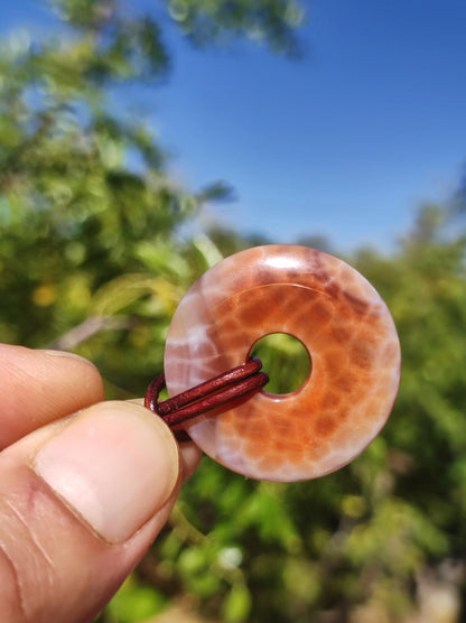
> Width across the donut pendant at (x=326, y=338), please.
Around 3.0 centimeters.
